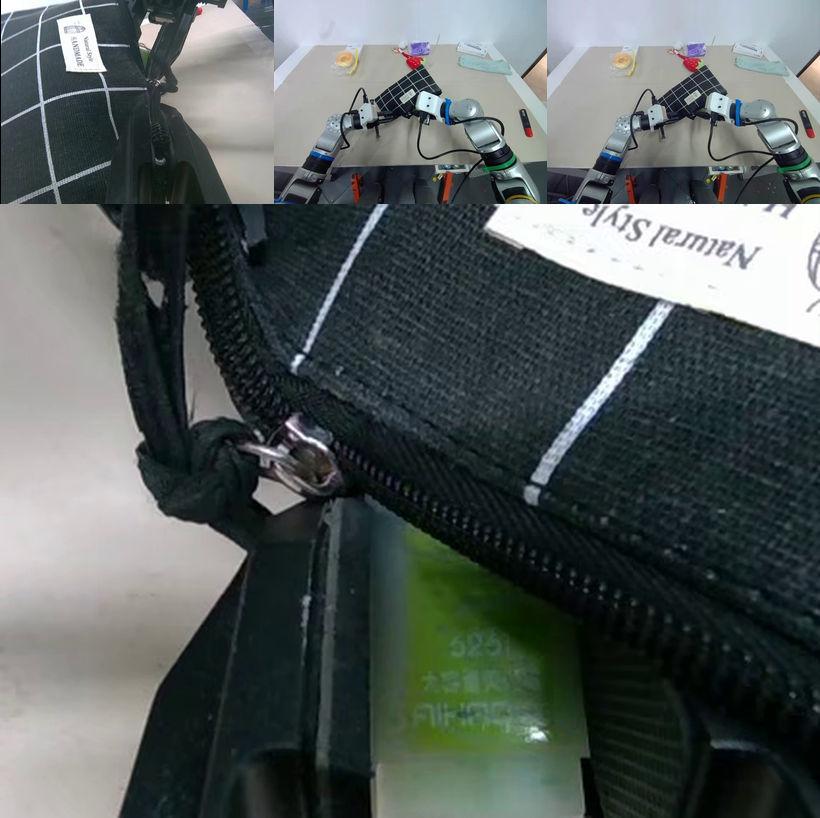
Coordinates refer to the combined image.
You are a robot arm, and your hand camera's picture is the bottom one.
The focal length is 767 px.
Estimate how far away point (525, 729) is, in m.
0.08
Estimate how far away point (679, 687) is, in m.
0.06
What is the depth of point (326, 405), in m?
0.09
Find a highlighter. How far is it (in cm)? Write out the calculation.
Position in the image: (476, 702)
Edge pixels: (479, 568), (479, 817)
Apparent span = 817 - 568 = 249 px
Physical span ≈ 2.5 cm
Distance = focal length × physical span / apparent span = 767 × 2.5 / 249 = 7.7 cm
